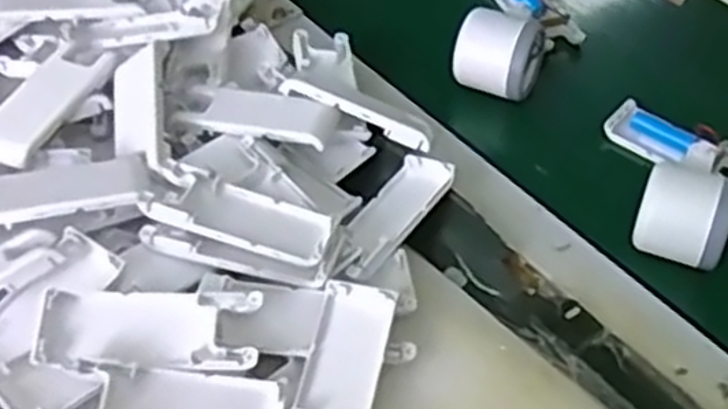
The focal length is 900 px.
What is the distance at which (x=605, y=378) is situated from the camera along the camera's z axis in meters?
0.496

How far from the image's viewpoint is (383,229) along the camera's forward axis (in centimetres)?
54.6

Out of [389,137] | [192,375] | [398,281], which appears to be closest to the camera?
[192,375]

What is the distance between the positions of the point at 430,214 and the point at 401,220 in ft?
0.079

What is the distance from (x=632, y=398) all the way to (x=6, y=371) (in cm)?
31.8

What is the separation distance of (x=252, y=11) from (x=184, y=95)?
4.91 inches

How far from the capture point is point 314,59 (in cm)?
64.4

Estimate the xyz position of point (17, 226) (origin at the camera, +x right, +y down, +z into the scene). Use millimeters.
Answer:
(-183, 12, 519)

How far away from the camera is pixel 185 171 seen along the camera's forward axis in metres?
0.535

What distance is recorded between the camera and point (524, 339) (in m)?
0.509

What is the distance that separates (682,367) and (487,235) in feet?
0.468

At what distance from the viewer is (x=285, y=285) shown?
1.661ft

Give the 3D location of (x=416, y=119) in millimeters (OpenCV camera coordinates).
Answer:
(37, -58, 624)

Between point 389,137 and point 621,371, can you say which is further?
point 389,137

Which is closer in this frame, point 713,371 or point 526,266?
point 713,371

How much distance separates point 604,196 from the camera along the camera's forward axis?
596 mm

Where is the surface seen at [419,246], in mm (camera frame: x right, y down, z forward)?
(34, 26, 554)

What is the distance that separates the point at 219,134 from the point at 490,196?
17.7 centimetres

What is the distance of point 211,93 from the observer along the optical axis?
61.1cm

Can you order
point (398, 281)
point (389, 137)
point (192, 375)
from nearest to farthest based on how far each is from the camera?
1. point (192, 375)
2. point (398, 281)
3. point (389, 137)

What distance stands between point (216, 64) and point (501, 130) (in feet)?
0.670

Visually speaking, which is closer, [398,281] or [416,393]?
[416,393]

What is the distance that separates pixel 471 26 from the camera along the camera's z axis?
63.9cm
